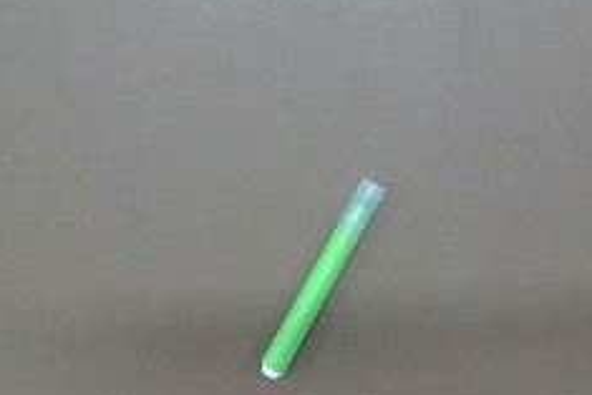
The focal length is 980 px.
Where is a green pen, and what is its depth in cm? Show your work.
Location: (318, 280)
Edge pixels: (267, 378), (376, 182)
Span in the image = sqrt((376 - 267)^2 + (378 - 182)^2) = 224 px
True span: about 13.5 cm
Distance = focal length * true span / span in the image = 980 * 13.5 / 224 = 59.1 cm
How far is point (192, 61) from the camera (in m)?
0.569
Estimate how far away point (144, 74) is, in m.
0.570
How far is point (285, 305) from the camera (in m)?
0.590
